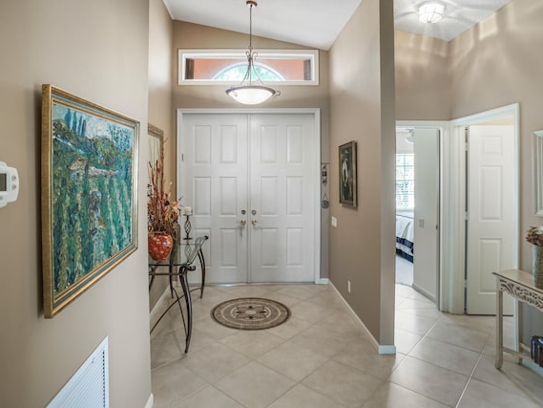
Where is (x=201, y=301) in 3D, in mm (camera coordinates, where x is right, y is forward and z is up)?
(-827, 3996, -1158)

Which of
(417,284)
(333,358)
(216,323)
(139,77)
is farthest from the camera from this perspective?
(417,284)

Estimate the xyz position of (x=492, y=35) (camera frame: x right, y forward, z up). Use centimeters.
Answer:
(198, 295, 150)

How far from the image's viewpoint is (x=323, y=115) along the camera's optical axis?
4.45m

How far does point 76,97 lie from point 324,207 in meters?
3.68

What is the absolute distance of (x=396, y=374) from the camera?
2.46 meters

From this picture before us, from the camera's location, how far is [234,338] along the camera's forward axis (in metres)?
3.05

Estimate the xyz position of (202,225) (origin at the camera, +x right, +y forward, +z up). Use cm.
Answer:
(-93, 456, -29)

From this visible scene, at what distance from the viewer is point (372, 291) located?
291 centimetres

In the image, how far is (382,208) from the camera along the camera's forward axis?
2.72 metres

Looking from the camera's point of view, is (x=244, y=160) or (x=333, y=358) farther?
(x=244, y=160)

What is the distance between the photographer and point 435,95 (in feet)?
11.6

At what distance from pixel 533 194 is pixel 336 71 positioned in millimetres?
2519

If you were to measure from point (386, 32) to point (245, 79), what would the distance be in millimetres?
2138

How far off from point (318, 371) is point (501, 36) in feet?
10.4

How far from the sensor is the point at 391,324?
275 cm

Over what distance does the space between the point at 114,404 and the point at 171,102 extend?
365 centimetres

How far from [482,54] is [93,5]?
128 inches

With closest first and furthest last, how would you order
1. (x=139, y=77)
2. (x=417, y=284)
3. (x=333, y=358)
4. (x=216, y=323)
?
(x=139, y=77) < (x=333, y=358) < (x=216, y=323) < (x=417, y=284)

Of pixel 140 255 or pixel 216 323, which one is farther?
pixel 216 323

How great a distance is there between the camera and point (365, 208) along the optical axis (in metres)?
3.10

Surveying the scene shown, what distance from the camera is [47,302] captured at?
97cm

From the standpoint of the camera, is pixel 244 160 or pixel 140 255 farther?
pixel 244 160
